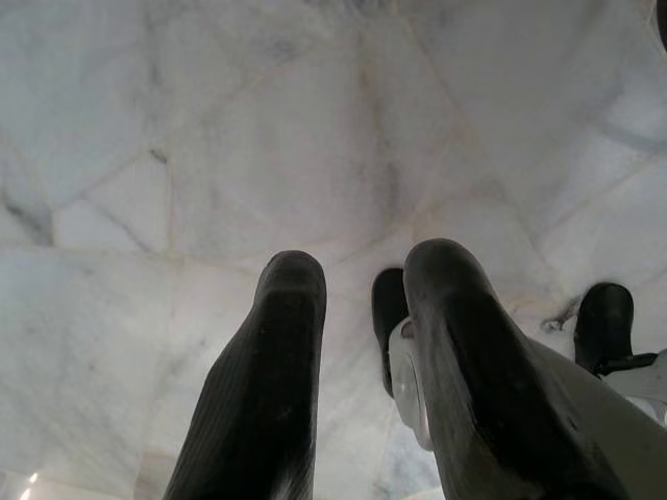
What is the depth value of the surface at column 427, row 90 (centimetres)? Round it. 64 cm, roughly.
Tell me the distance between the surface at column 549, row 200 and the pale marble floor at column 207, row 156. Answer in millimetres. Estimated: 526 mm.
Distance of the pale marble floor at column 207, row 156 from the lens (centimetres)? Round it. Roughly 67 cm from the viewpoint.
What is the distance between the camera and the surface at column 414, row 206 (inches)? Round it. Depth: 25 in.
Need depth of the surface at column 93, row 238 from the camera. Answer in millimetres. 689 mm or so.
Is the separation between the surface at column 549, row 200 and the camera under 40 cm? No
